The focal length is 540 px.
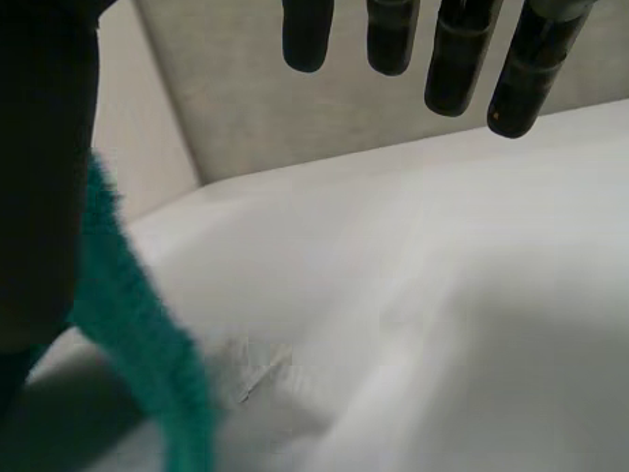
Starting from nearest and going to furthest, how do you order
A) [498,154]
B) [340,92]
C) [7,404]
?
[7,404] → [498,154] → [340,92]

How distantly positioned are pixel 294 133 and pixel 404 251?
0.434 m

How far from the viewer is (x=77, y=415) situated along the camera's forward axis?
0.282m

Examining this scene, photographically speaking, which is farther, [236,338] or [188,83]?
[188,83]

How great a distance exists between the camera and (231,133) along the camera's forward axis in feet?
2.668

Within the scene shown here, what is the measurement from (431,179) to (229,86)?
40.1 cm

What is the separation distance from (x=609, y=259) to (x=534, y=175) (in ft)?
0.536

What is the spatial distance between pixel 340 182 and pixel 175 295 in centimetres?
24.6

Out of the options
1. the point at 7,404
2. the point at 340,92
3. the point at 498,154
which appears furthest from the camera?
the point at 340,92

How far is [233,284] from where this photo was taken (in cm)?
39.6

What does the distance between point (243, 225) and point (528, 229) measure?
11.46 inches

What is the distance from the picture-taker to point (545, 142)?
1.609ft

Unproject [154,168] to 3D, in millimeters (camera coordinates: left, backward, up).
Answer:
(236, -786, 100)

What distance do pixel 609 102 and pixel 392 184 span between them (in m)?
0.234

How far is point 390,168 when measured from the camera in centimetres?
57.6

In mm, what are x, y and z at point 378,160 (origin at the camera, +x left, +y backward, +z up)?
(-73, -629, 87)

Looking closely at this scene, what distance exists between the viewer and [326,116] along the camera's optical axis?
72.0 centimetres

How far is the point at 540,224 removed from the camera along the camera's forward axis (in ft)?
1.083

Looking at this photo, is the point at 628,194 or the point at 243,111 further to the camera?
the point at 243,111

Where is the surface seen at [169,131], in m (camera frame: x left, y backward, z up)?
(0.223, -0.821, 0.160)

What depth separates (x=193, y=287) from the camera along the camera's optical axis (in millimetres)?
415

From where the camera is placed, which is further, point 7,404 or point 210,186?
point 210,186

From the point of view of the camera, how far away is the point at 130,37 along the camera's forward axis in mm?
772
